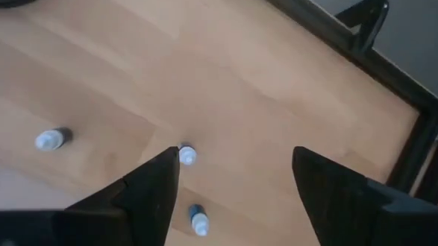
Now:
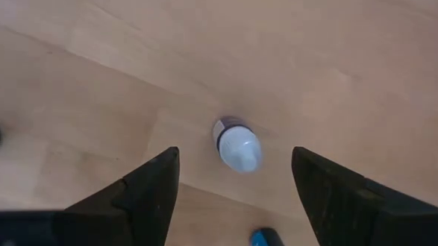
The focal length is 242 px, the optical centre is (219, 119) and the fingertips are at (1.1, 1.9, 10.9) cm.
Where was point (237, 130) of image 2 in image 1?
[189, 147]
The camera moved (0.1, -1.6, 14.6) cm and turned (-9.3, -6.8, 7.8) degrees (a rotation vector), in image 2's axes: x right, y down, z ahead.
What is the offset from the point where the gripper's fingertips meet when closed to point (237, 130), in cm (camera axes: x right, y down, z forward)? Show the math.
In image 1: (189, 147)
Lens distortion: small
Without the rotation = (189, 147) rotated by (9.3, 6.8, -7.8) degrees = (219, 109)
Disparity in y = 109 - 130 = -21 px
Pixels from centre = 109 - 119 = -10 px
Depth = (focal length * move down - pixels from centre * move ahead) / disparity = (242 * (-1.6) - (-10) * 14.6) / (-21) = (-387.2 - (-146)) / (-21) = -241.2 / (-21) = 11.5 cm
Right of the camera = (x - centre x) * depth / focal length = (237 - 219) * 11.5 / 242 = 0.9 cm
Down from the camera = (y - centre y) * depth / focal length = (130 - 119) * 11.5 / 242 = 0.5 cm
From the fingertips = (right, down, depth) - fingertips = (0.9, 0.5, 11.5) - (1.1, 1.9, 10.9) = (-0.2, -1.4, 0.6) cm
Between the fingers? maybe
